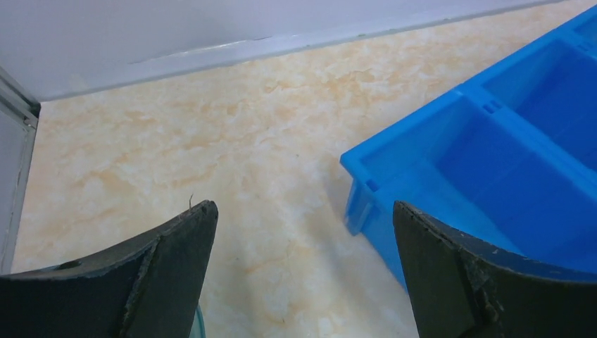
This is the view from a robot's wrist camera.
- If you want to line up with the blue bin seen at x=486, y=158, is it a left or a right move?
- Right.
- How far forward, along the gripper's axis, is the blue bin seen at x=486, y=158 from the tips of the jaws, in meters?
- About 0.114 m.
